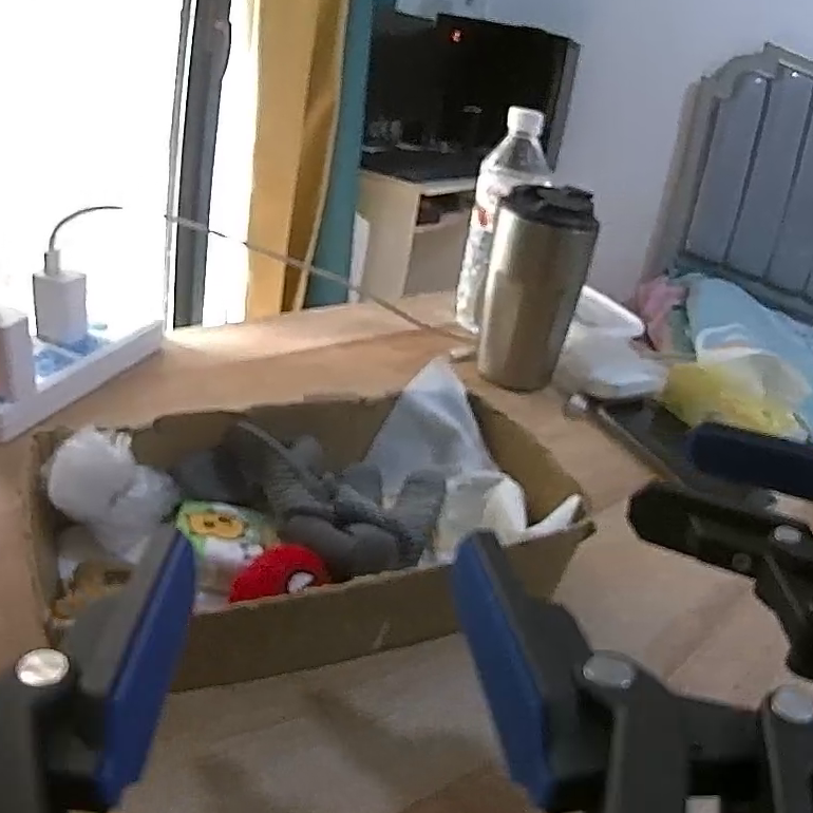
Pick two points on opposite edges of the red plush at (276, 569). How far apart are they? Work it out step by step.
Real span: about 4.1 cm
Edge pixels: (232, 581), (321, 559)
Span in pixels = sqrt((321 - 232)^2 + (581 - 559)^2) = 92 px
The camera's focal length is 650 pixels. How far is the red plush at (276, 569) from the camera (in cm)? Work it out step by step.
Distance from the camera = focal length * real span / span in pixels = 650 * 4.1 / 92 = 29.0 cm
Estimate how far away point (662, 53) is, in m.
1.743
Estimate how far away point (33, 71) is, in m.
1.390
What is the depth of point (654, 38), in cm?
173.3
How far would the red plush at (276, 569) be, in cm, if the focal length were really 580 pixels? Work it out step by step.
Distance from the camera = focal length * real span / span in pixels = 580 * 4.1 / 92 = 25.8 cm
